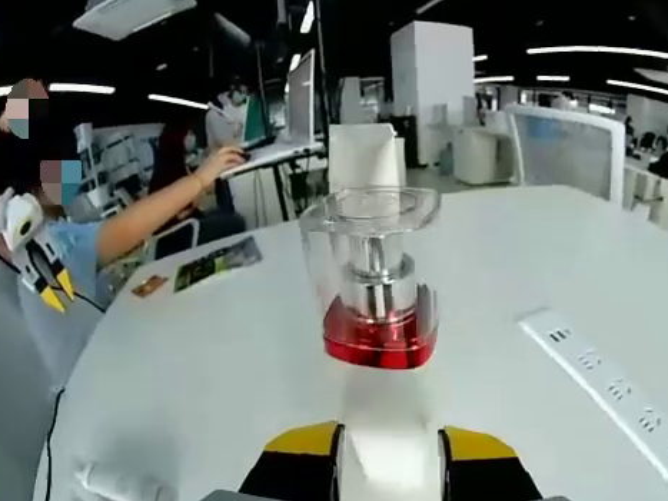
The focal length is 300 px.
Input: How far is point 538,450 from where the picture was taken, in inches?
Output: Somewhere near 5.2 inches.
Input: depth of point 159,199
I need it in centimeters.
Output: Roughly 58.2 centimeters from the viewpoint.
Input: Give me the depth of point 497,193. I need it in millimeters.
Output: 641 millimeters.
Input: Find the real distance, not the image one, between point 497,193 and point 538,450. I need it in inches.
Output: 24.9 inches
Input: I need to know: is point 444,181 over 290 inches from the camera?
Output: No.
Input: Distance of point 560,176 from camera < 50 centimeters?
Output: No.
